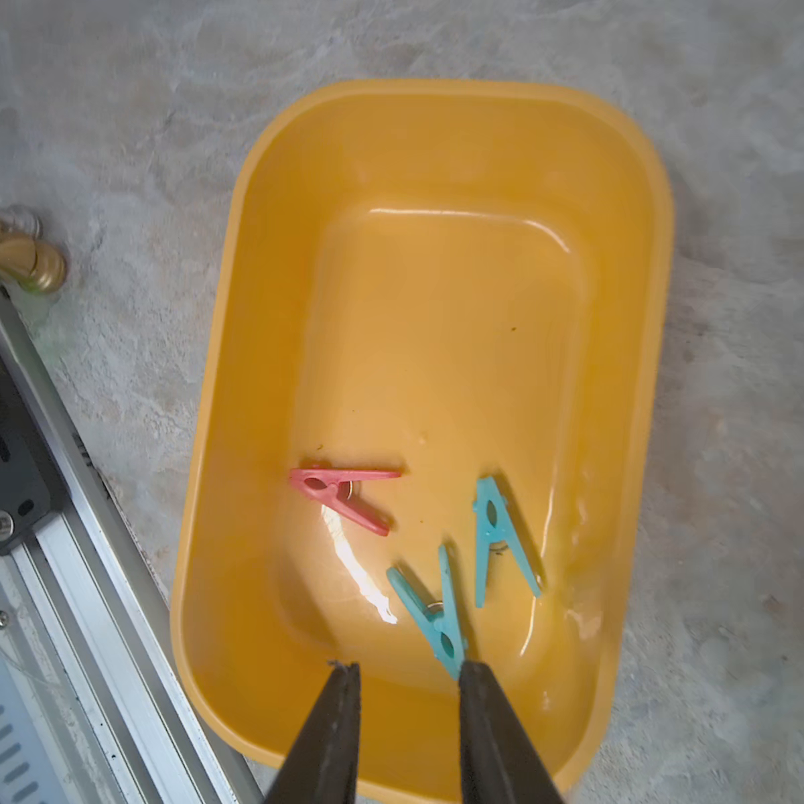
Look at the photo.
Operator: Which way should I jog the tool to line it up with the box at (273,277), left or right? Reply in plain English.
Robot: I'd say left.
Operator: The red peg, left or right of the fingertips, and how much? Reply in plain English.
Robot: 1.4 inches left or so.
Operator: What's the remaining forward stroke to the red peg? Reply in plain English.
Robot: Around 4.9 inches to go.
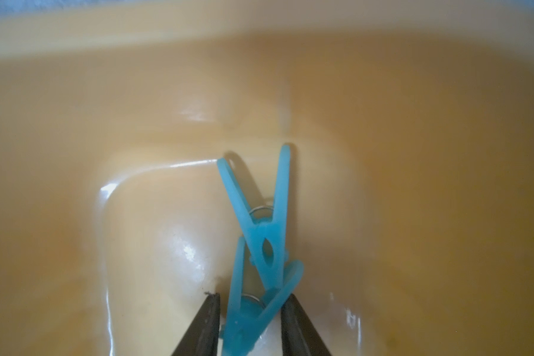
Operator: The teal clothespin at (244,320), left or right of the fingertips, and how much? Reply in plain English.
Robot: 0.1 inches left or so.
